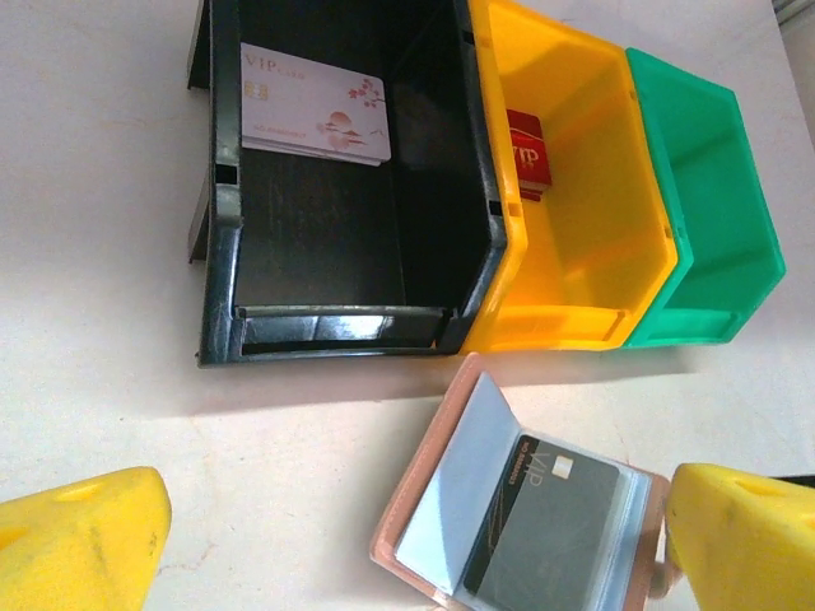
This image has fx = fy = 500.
Is the x-value of the dark red card at pixel (529, 155) larger than that of the white card at pixel (312, 107) in the image?
a. yes
b. no
=> a
To place a cup beside the dark red card at pixel (529, 155) on the side away from the white card at pixel (312, 107), should it go right or left of the dark red card at pixel (529, 155) in the image?
a. right
b. left
=> a
